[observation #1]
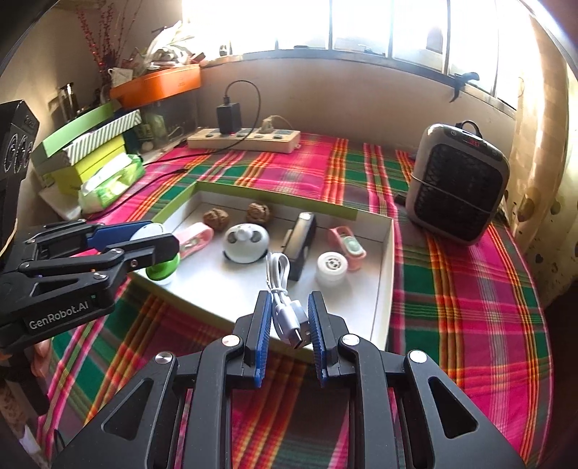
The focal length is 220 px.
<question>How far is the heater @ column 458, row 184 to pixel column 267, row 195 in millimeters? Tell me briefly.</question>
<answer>About 217mm apart.</answer>
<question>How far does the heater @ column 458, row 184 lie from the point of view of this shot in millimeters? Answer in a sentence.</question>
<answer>I'd say 183mm.</answer>
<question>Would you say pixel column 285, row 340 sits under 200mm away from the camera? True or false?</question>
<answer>true</answer>
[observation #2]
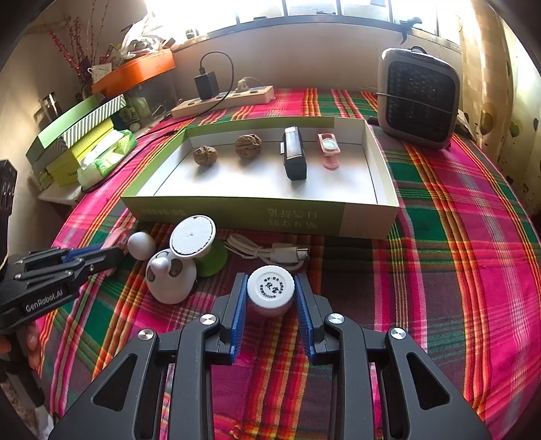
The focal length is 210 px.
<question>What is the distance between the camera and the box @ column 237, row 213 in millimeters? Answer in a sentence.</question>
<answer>The box @ column 237, row 213 sits about 149mm away.</answer>
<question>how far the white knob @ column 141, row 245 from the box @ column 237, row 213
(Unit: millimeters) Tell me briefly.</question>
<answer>Roughly 86mm.</answer>
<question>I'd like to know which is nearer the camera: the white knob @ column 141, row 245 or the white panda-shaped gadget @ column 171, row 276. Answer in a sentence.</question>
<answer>The white panda-shaped gadget sits closer.</answer>
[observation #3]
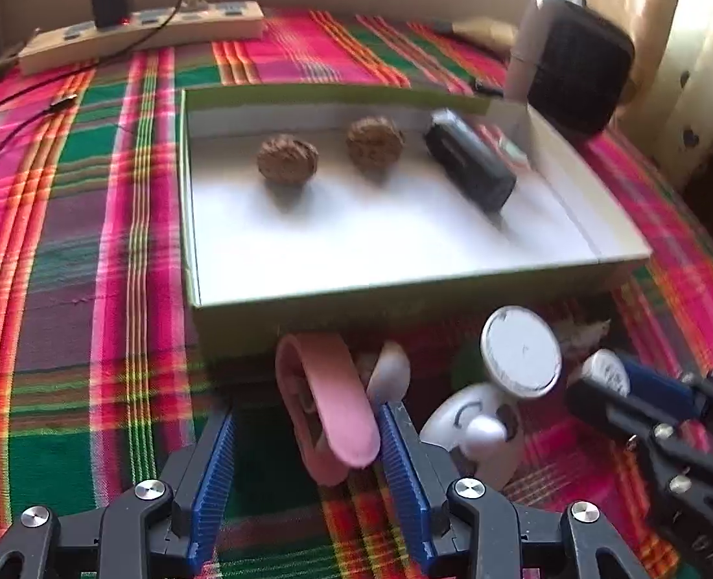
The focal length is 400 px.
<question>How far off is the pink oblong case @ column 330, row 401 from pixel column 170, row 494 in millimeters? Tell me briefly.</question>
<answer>Best guess: 58mm.</answer>
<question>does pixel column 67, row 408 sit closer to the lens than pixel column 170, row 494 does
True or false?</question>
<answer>false</answer>
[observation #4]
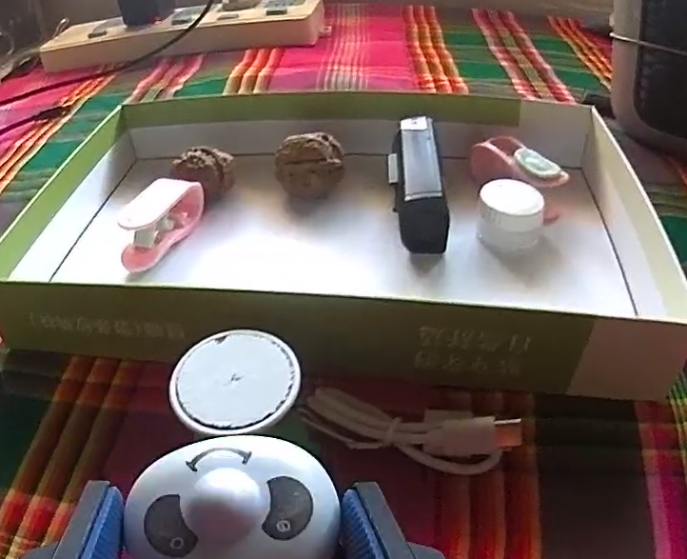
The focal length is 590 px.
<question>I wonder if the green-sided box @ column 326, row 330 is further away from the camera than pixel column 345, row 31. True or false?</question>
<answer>false</answer>
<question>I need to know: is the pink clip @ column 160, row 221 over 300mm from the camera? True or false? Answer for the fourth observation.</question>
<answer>false</answer>
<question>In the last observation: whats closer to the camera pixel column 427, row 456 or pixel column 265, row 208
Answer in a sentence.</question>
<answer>Pixel column 427, row 456 is closest.</answer>
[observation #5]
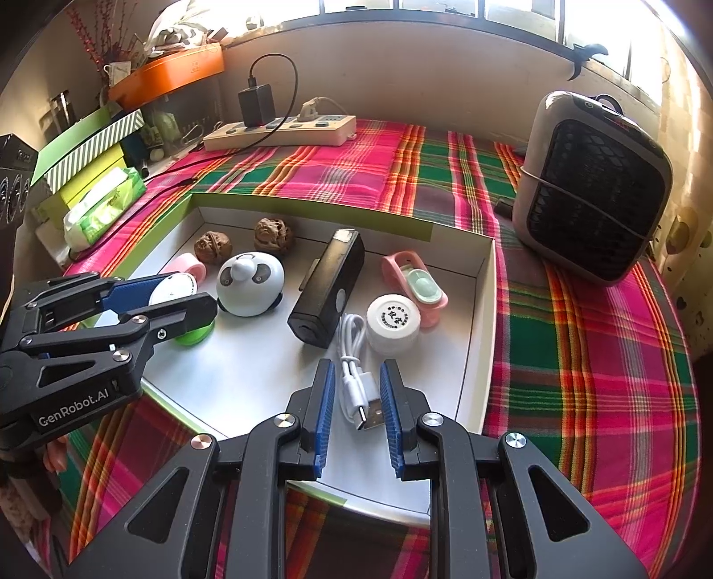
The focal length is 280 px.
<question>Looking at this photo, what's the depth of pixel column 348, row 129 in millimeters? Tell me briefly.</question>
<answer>About 330mm from the camera.</answer>
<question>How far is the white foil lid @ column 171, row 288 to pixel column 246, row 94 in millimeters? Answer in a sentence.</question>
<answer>It comes to 351mm.</answer>
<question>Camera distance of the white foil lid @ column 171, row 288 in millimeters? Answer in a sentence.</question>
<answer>It's about 134mm away.</answer>
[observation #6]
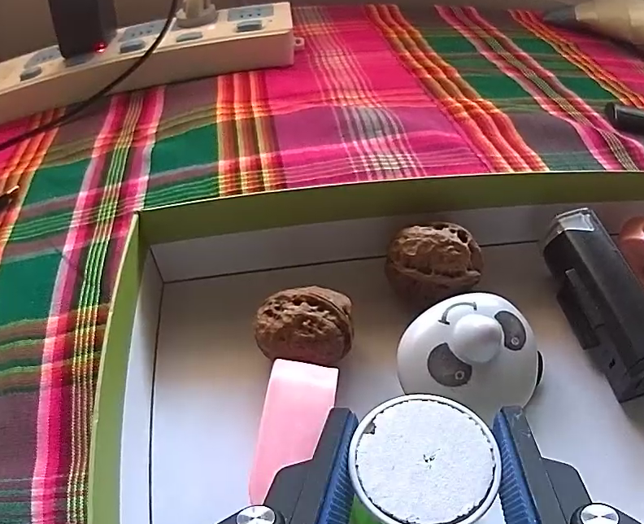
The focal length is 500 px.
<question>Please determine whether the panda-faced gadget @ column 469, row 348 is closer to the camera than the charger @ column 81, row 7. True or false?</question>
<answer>true</answer>
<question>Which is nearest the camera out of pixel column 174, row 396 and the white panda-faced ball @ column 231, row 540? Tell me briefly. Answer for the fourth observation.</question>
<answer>the white panda-faced ball @ column 231, row 540</answer>
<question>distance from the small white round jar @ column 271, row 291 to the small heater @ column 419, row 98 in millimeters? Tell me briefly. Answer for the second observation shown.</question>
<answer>Somewhere around 278mm.</answer>
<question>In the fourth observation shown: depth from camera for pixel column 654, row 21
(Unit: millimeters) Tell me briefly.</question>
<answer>Depth: 259mm.</answer>
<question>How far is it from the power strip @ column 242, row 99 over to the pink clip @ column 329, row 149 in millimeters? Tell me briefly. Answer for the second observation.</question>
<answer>Somewhere around 303mm.</answer>
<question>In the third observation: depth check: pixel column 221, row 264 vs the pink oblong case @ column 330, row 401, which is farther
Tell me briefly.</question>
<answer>Pixel column 221, row 264, by depth.</answer>
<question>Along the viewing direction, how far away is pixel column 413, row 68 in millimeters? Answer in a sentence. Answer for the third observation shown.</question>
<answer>Its depth is about 351mm.</answer>
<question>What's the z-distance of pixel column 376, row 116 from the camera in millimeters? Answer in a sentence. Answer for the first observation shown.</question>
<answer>Pixel column 376, row 116 sits about 432mm away.</answer>
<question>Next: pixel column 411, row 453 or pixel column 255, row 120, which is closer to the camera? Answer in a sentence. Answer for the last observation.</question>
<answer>The closer one is pixel column 411, row 453.</answer>
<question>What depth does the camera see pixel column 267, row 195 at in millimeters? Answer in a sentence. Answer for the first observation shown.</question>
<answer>The depth is 244mm.</answer>
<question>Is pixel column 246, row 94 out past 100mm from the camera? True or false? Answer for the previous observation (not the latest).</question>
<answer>true</answer>
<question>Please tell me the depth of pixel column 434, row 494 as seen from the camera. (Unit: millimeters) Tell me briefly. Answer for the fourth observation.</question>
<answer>155mm.</answer>
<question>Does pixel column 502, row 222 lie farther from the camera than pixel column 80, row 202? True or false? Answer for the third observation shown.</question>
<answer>true</answer>
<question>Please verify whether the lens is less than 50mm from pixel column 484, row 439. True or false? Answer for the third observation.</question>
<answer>false</answer>
